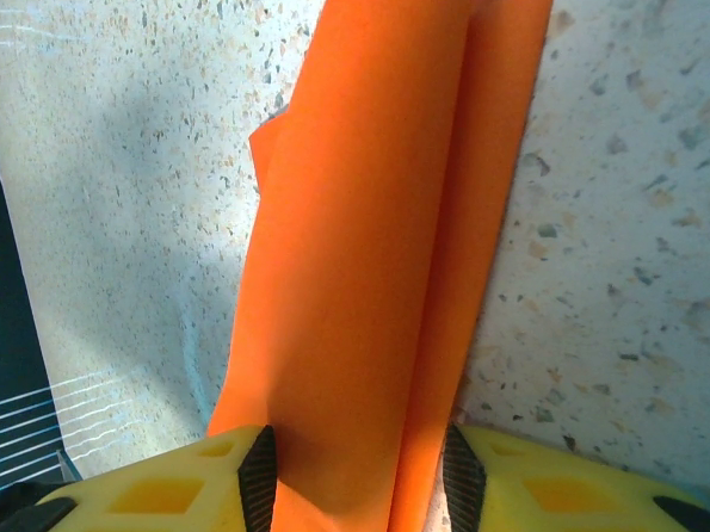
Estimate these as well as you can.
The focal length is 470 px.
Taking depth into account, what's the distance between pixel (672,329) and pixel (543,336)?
1.9 centimetres

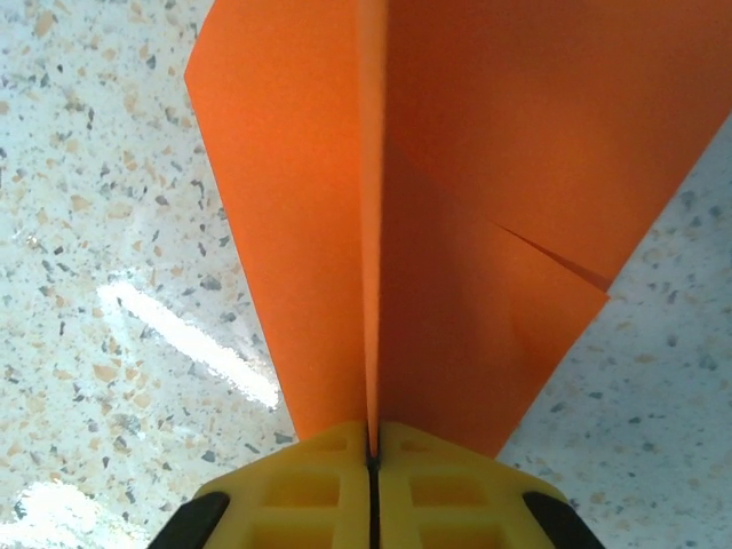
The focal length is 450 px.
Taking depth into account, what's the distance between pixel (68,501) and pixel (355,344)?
7.9 centimetres

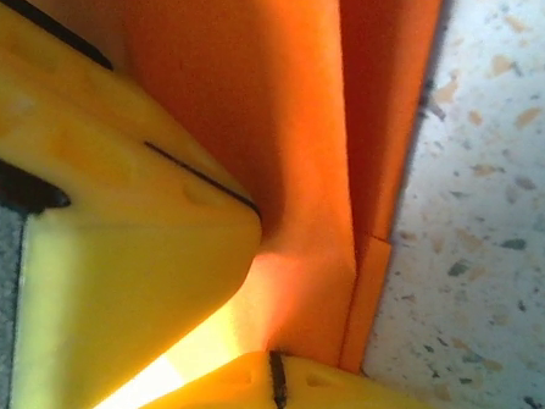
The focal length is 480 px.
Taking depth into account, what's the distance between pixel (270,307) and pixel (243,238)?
2.1 centimetres

